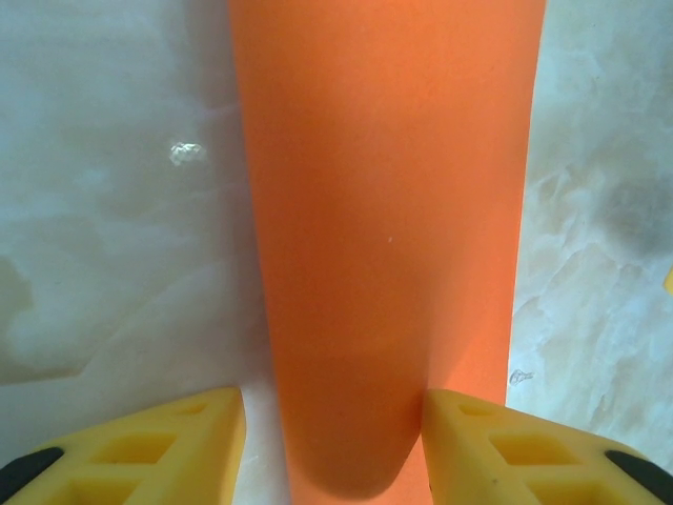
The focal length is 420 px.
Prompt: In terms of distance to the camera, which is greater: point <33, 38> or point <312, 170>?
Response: Point <312, 170> is the more distant one.

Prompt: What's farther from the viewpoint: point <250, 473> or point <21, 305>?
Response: Point <250, 473> is further.

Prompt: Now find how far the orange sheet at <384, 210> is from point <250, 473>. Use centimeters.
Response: 7 cm or so.

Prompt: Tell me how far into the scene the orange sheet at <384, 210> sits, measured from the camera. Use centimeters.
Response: Looks like 9 cm.

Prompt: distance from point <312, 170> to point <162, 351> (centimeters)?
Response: Estimated: 5 cm.

